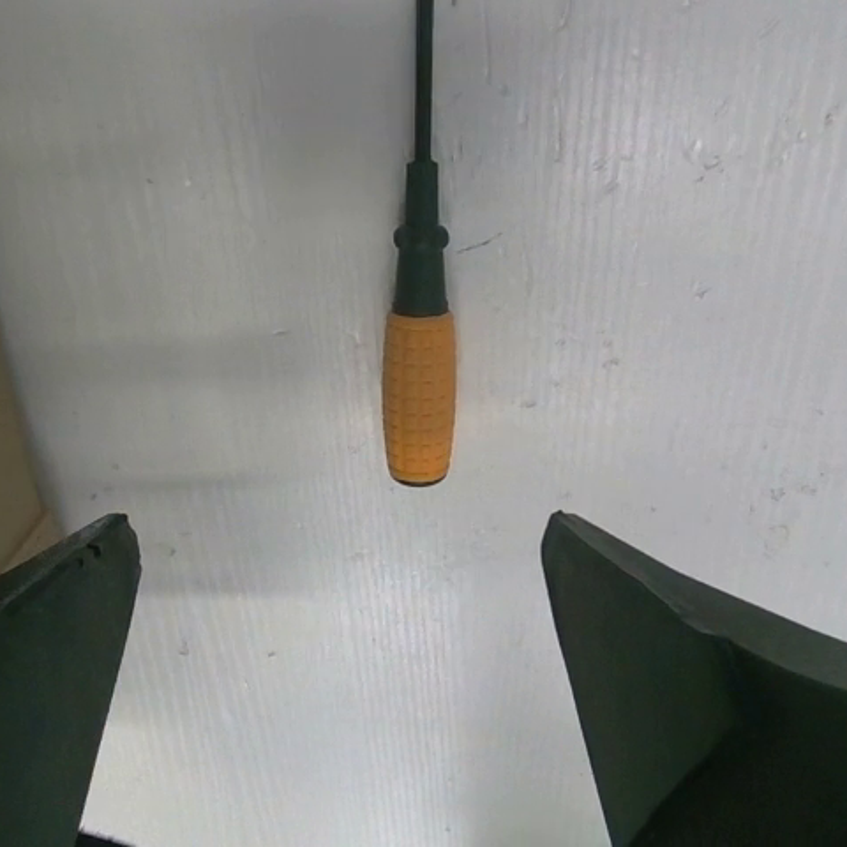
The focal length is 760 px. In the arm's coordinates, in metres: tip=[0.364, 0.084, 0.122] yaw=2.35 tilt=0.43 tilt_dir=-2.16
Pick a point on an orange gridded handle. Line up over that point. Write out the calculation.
Orange gridded handle: pixel (417, 336)
Where the gripper would land: (374, 346)
Error right in the image ~ 0.014 m
Error up in the image ~ 0.010 m
Image right, in the arm's axes = (cos(yaw), sin(yaw)) = (cos(2.35), sin(2.35)) = (-0.703, 0.711)
Image up, in the arm's axes = (-sin(yaw), cos(yaw)) = (-0.711, -0.703)
Move = error right * image right + error up * image up = 0.014 * (-0.703, 0.711) + 0.010 * (-0.711, -0.703) = (-0.017, 0.003) m
New position = tip + move = (0.364, 0.084) + (-0.017, 0.003) = (0.347, 0.087) m
Distance to move = sqrt((-0.017)**2 + 0.003**2) = 0.017 m
Lined up to begin with (within 0.02 m)? 0.017 < 0.02, so yes
